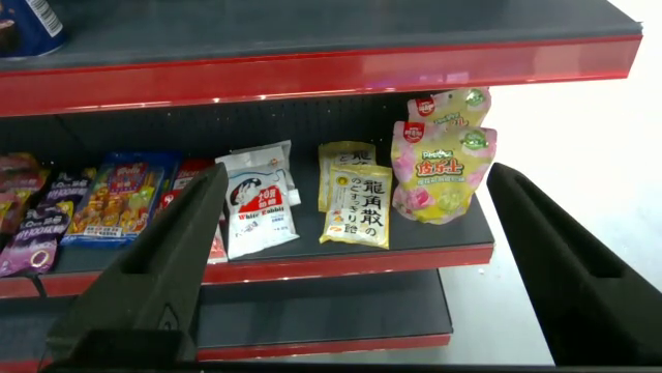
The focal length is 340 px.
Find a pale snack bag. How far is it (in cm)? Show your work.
Location: (359, 182)
Edges: (328, 202), (389, 208)
Apparent span = √((389 − 328)² + (208 − 202)²) = 61 px
Real span ≈ 12.3 cm
Distance from the camera = focal length × real span / apparent span = 340 × 12.3 / 61 = 68.6 cm
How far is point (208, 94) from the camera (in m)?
0.324
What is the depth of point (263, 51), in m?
0.312
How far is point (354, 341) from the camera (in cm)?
94.2
